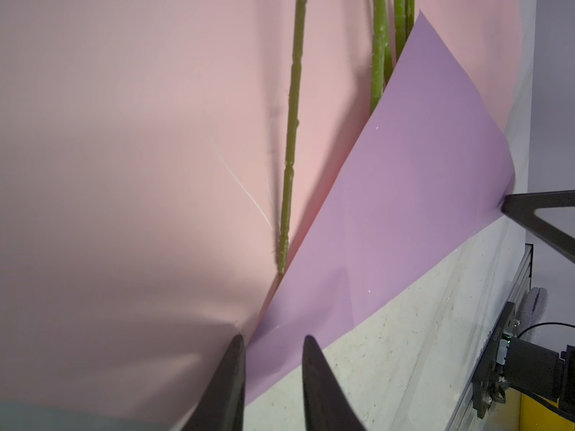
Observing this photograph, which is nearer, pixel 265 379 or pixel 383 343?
pixel 265 379

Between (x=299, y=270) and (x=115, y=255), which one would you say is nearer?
(x=115, y=255)

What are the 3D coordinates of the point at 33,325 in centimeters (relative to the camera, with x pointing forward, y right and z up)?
(5.8, -6.4, -2.6)

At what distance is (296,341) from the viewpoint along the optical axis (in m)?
0.118

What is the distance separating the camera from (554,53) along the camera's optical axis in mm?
452

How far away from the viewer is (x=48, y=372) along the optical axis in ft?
0.200

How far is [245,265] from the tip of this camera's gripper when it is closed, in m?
0.033

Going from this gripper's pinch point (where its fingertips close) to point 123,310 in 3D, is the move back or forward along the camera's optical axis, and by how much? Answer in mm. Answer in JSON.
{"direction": "back", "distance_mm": 24}

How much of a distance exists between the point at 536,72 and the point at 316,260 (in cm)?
62.5

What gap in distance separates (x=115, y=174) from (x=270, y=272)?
66mm

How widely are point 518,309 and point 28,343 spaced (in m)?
0.711

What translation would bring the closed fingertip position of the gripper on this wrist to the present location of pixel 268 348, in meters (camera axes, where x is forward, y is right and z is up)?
(0.013, -0.003, -0.006)

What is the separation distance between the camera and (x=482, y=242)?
1.046ft

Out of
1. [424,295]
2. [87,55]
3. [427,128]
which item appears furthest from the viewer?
[424,295]

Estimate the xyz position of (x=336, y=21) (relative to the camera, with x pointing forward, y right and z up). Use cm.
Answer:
(11.1, 2.2, 8.3)

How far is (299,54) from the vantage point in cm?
9.7

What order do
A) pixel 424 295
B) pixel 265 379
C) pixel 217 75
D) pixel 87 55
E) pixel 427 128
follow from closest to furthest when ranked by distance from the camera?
pixel 87 55
pixel 217 75
pixel 265 379
pixel 427 128
pixel 424 295

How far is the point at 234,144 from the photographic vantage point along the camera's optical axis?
0.281 ft

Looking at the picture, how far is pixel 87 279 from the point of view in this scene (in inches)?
2.53

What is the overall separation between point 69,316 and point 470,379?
1.463ft

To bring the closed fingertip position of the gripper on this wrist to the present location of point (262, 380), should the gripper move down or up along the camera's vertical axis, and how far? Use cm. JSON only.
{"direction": "down", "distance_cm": 1.8}

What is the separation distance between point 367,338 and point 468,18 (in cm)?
25.9

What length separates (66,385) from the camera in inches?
2.51

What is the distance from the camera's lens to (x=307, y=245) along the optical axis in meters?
0.116

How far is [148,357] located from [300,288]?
0.065 m

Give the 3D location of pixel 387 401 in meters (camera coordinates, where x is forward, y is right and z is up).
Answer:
(0.187, 0.074, -0.130)

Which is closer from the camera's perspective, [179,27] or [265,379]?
[179,27]
